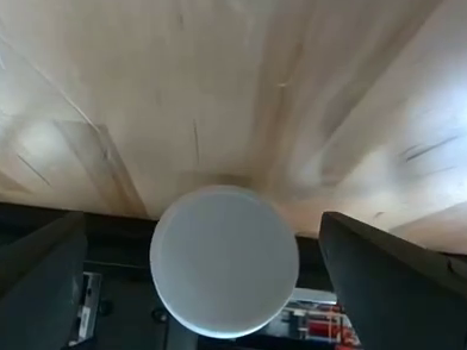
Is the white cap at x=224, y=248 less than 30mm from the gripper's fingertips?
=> Yep
